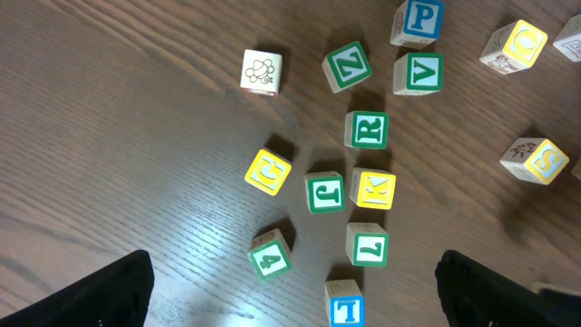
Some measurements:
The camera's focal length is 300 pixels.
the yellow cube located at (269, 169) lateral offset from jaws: Left 1.9 centimetres.
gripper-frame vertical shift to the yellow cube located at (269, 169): Down 4.0 centimetres.
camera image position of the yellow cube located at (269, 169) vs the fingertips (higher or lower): Higher.
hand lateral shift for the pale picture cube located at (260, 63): Left 2.5 centimetres.
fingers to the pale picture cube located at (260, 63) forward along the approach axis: 17.7 centimetres.
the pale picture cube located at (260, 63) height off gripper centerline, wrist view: Up 4.1 centimetres.
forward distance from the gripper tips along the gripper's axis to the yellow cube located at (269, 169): 14.7 centimetres.
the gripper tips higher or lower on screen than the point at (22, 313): Higher.
